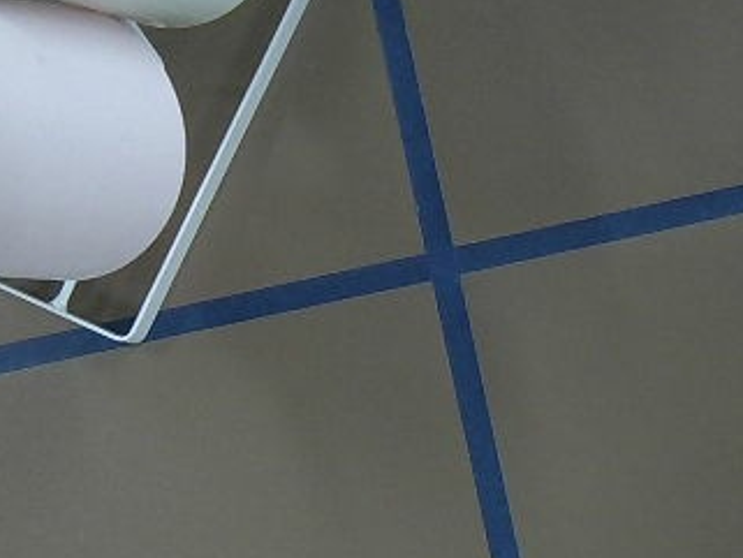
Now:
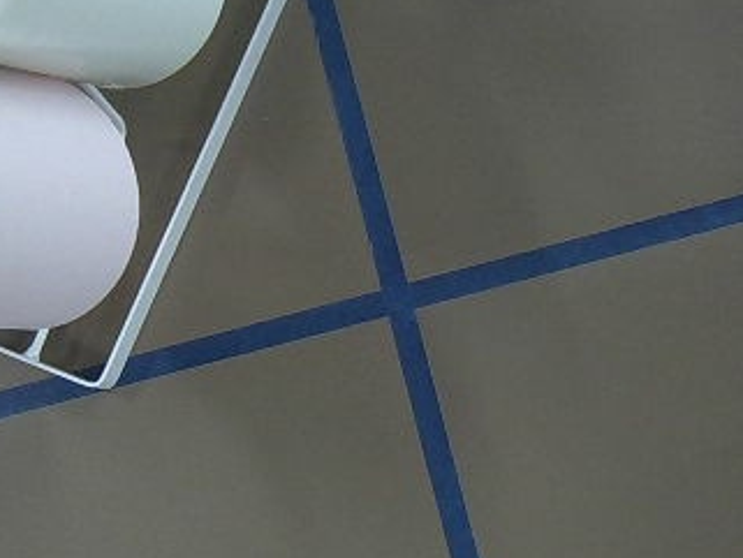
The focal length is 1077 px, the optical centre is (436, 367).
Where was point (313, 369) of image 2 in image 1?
[351, 333]
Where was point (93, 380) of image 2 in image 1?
[122, 334]
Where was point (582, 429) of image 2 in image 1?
[628, 408]
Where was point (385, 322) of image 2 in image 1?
[428, 288]
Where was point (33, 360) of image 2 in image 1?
[60, 310]
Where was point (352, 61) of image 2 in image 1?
[405, 10]
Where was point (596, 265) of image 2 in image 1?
[651, 237]
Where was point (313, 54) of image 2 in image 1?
[364, 0]
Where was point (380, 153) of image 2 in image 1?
[431, 109]
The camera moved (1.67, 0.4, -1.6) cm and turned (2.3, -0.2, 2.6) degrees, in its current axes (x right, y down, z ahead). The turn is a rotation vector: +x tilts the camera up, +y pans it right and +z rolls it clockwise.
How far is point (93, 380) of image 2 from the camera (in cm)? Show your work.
In image 1: (122, 334)
Lens distortion: small
Corrected for the turn = (122, 334) rotated by (-2.3, 0.2, -2.6) degrees = (126, 391)
Parallax in x = 126 - 93 = 33 px
Pixels from centre = 126 - 436 = -310 px
Depth = (focal length * move right - pixels from centre * move ahead) / parallax = (1077 * 1.67 - (-310) * (-1.6)) / 33 = (1798.59 - 496) / 33 = 1302.59 / 33 = 39.5 cm
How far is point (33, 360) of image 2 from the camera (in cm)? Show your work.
In image 1: (60, 310)
Lens distortion: small
Corrected for the turn = (60, 310) rotated by (-2.3, 0.2, -2.6) degrees = (63, 370)
Parallax in x = 63 - 33 = 30 px
Pixels from centre = 63 - 436 = -373 px
Depth = (focal length * move right - pixels from centre * move ahead) / parallax = (1077 * 1.67 - (-373) * (-1.6)) / 30 = (1798.59 - 596.8) / 30 = 1201.79 / 30 = 40.1 cm
